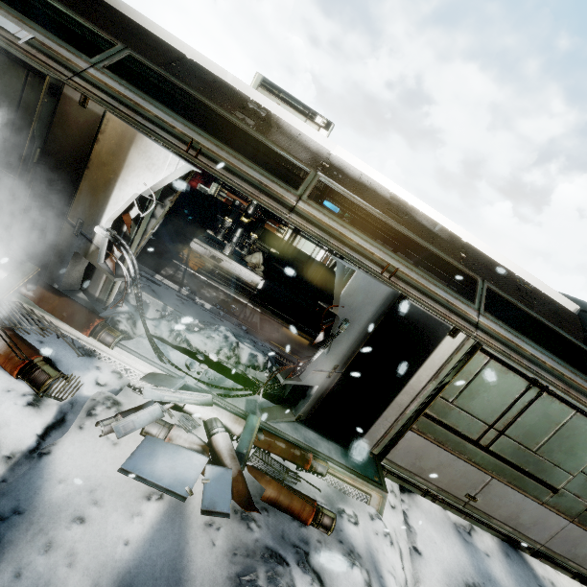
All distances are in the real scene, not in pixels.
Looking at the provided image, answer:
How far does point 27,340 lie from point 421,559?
20.8 ft

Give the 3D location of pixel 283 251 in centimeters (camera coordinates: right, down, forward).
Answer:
(-42, -176, 1300)

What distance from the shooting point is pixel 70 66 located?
448 cm

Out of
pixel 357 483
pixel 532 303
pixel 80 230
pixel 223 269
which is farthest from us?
pixel 223 269

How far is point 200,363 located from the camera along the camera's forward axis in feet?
16.6

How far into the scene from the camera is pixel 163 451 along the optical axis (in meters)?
3.54

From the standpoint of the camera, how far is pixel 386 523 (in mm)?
4604

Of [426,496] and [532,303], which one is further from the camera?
[532,303]

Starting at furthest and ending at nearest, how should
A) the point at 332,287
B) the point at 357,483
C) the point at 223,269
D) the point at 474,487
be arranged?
the point at 332,287 → the point at 223,269 → the point at 474,487 → the point at 357,483

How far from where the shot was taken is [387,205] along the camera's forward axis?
6.58 metres

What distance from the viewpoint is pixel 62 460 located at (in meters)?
3.17

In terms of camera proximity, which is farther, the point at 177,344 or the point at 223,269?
the point at 223,269

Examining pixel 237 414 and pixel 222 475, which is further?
pixel 237 414

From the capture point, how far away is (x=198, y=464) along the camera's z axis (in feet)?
11.6

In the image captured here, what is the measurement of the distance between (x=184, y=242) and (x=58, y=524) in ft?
30.7

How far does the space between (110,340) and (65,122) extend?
320 cm

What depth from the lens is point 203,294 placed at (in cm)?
854

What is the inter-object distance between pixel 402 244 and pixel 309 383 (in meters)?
6.83

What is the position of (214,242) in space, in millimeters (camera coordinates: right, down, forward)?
(-3087, -2003, 12056)

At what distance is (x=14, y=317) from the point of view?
4.13m

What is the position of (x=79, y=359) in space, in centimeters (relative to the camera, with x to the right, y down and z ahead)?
(-287, 88, 412)

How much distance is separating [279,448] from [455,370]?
3.06 meters

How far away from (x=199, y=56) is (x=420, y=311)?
695 cm
